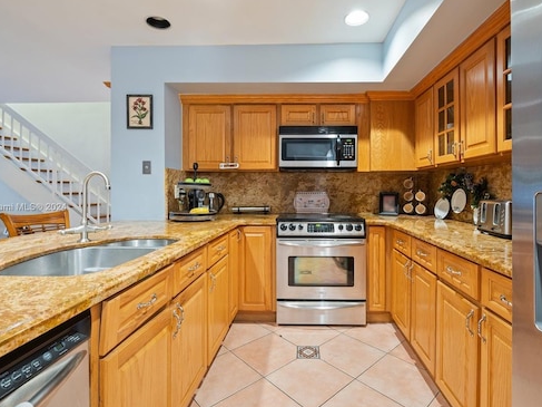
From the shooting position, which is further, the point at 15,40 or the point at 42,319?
the point at 15,40

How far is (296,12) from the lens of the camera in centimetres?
204

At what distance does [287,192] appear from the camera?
3172mm

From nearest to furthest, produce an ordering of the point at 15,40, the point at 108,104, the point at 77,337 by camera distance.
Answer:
the point at 77,337 < the point at 15,40 < the point at 108,104

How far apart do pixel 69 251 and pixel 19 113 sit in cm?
640

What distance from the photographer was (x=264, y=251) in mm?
2534

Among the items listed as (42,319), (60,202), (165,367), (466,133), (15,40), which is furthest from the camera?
(60,202)

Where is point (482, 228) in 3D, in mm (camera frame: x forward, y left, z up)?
(1699, -1267, -148)

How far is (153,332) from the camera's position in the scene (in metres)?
1.06

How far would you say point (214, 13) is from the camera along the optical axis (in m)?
2.08

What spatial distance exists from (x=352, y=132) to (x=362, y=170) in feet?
1.23

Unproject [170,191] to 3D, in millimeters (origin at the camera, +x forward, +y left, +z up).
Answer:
(2684, 902, 108)

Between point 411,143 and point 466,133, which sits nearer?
point 466,133

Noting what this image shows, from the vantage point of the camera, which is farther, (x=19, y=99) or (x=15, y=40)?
(x=19, y=99)

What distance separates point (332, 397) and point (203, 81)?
8.22 ft

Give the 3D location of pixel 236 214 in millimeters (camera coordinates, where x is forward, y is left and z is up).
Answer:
(3097, 357, -121)

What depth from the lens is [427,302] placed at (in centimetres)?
171

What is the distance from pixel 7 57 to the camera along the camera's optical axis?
2.79m

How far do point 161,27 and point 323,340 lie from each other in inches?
106

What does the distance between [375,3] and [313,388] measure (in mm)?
2423

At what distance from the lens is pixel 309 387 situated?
5.51 feet

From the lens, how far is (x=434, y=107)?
7.73 ft

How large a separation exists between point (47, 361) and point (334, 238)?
2.07m
